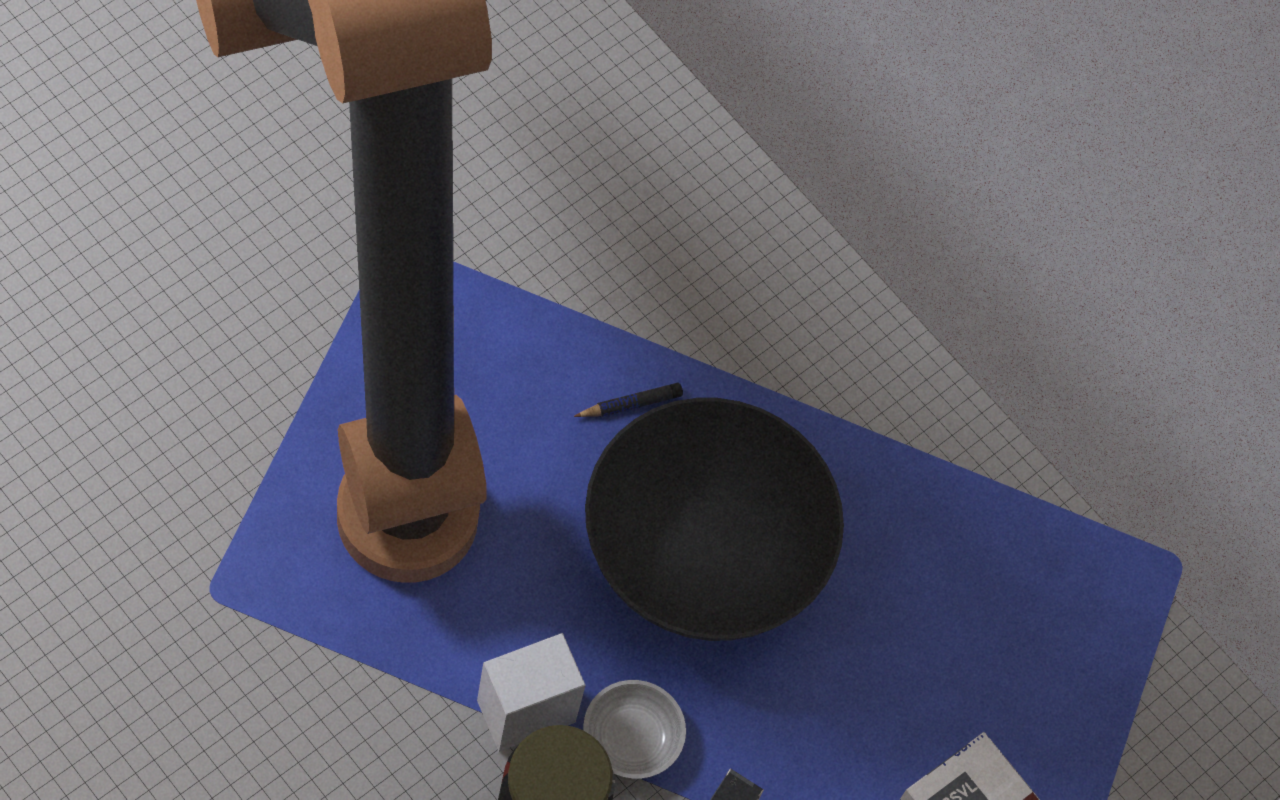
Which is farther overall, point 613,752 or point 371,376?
point 613,752

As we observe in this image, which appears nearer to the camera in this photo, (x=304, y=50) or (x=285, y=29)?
(x=285, y=29)

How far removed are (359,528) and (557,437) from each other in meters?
0.184

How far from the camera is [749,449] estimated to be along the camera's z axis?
83.53 inches

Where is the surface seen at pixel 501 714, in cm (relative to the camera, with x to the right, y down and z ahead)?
(-10.0, 22.7, 197.1)

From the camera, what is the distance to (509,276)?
220.5cm

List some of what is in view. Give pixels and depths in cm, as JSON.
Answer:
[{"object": "box", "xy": [530, 691], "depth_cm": 196.4}]

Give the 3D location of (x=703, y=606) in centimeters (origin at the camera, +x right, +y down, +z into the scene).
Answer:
(4.9, 15.9, 209.4)

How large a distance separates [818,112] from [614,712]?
1224 millimetres

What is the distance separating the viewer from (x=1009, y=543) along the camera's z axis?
2.151 metres

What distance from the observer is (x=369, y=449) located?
1967 mm

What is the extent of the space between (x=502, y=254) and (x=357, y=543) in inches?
11.55

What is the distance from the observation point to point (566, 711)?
201.1cm

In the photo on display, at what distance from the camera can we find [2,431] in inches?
82.67

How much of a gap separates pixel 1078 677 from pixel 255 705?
631 millimetres

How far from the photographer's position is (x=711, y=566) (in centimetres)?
211.1

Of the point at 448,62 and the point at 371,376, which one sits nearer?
the point at 448,62

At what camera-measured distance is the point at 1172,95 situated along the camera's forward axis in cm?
317.7
